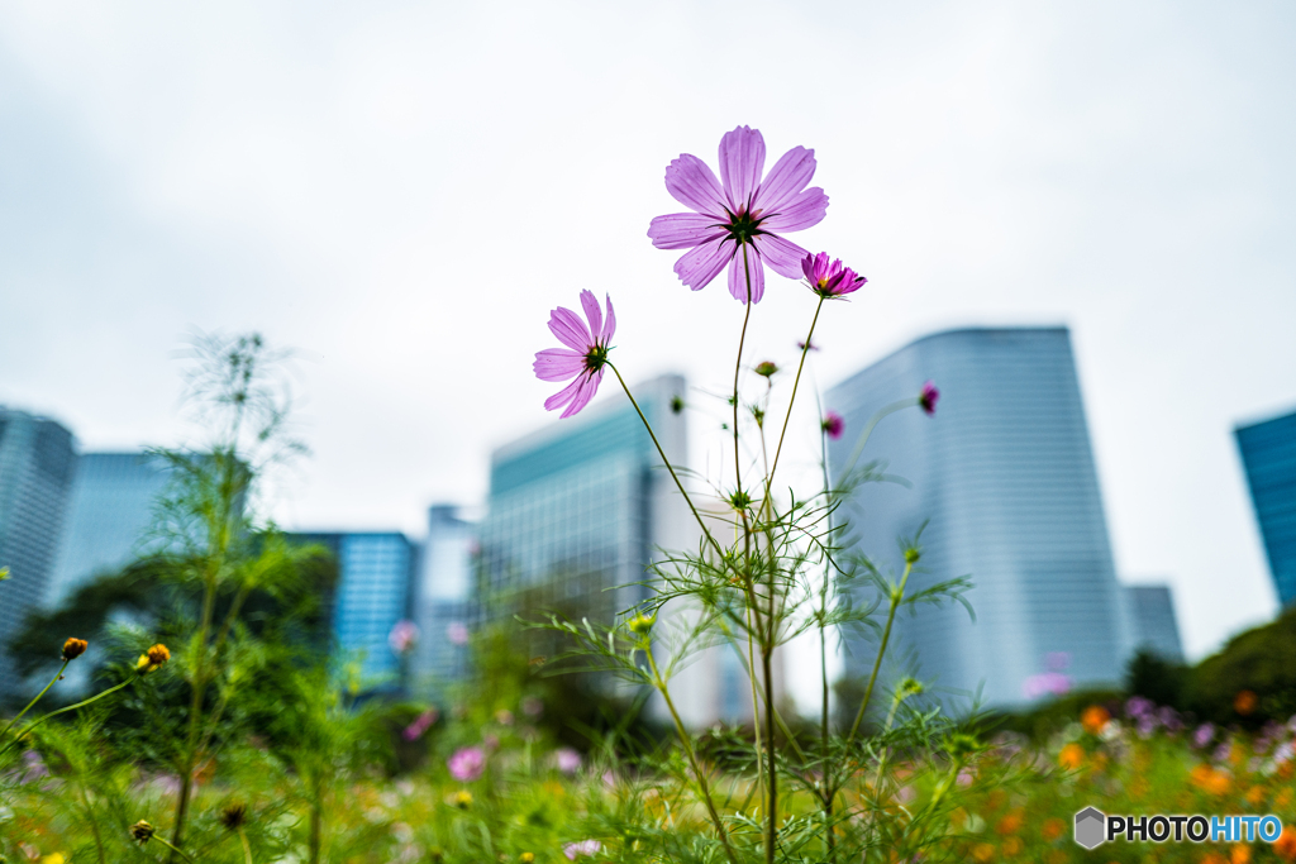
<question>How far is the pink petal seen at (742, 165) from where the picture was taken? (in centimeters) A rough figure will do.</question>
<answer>Depth: 31 cm.</answer>
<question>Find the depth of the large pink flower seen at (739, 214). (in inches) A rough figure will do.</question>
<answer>The large pink flower seen at (739, 214) sits about 13 in away.</answer>
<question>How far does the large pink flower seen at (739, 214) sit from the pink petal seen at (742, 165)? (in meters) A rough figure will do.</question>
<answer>roughly 0.02 m</answer>
